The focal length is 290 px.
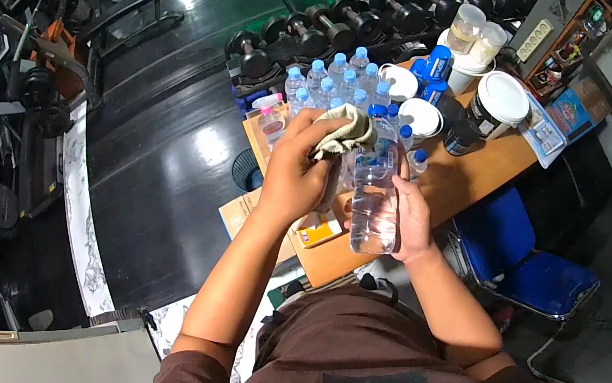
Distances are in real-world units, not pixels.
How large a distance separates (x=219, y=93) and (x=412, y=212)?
1.88 meters

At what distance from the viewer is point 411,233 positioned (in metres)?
0.38

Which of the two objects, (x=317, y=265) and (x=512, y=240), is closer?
(x=317, y=265)

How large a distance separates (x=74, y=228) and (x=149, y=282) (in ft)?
2.86

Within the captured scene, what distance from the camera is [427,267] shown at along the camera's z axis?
1.266 ft

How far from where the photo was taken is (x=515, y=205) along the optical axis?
3.794 ft

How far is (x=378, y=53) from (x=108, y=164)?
2.15 meters

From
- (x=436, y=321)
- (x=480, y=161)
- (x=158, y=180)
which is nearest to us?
(x=436, y=321)

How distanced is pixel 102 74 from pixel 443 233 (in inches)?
114.33

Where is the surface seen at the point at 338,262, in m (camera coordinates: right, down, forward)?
(0.092, 0.208, 0.822)

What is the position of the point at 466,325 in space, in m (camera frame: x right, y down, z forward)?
(0.240, 0.210, 0.359)

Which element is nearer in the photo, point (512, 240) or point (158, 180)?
point (512, 240)

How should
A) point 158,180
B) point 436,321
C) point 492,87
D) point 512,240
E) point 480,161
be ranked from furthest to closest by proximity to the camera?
point 158,180 > point 512,240 > point 480,161 > point 492,87 > point 436,321

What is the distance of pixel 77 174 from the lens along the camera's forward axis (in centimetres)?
185.7

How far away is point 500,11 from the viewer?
0.95 metres

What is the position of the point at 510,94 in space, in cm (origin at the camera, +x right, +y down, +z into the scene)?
(65.5, -30.8, 72.2)

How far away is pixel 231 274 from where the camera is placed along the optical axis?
34.6 centimetres

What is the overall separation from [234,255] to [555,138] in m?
1.15

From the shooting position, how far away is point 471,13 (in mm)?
617

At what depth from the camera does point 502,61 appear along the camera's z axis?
972 millimetres

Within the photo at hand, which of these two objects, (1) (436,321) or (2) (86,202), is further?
(2) (86,202)

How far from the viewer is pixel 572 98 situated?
100.2cm

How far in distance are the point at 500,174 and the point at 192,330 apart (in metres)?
0.99
